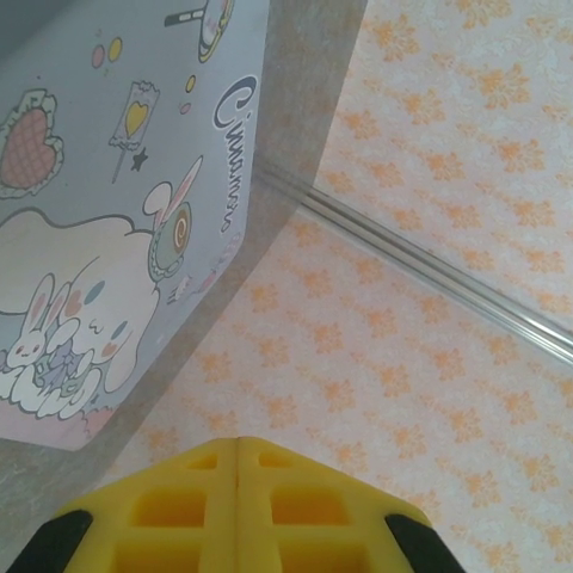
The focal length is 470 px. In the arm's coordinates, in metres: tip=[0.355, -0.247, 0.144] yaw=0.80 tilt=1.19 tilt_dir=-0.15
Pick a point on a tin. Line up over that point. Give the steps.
Tin: pixel (71, 215)
Spot straight below the gripper: (20, 310)
Gap right in the image: about 0.023 m
Gap up in the image: about 0.008 m
Image right, in the arm's axes = (cos(yaw), sin(yaw)) = (cos(0.80), sin(0.80)) = (0.697, 0.717)
Image up, in the arm's axes = (-sin(yaw), cos(yaw)) = (-0.717, 0.697)
Move = gap right * image right + gap up * image up = 0.023 * (0.697, 0.717) + 0.008 * (-0.717, 0.697) = (0.010, 0.022) m
Goal = tip + move = (0.355, -0.247) + (0.010, 0.022) = (0.365, -0.225) m
Distance to move = sqrt(0.010^2 + 0.022^2) = 0.024 m
Lined up to begin with (within 0.02 m)? 0.024 >= 0.02, so no
